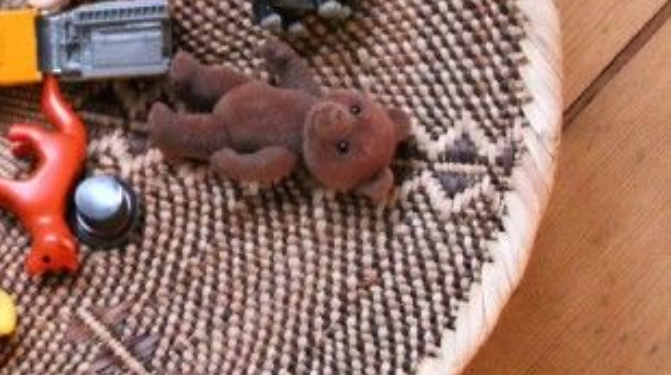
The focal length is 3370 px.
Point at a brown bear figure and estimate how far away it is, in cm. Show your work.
Pixel: (279, 126)
Edge pixels: (157, 102), (394, 150)
Span in pixels = √((394 - 157)² + (150 - 102)²) = 242 px
Physical span ≈ 8.1 cm
Depth = focal length · physical span / span in pixels = 3370 · 8.1 / 242 = 112.8 cm
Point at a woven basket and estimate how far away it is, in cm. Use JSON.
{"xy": [94, 354], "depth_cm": 114.9}
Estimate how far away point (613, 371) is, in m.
1.216
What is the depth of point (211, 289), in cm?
115.4
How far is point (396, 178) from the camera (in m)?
1.145
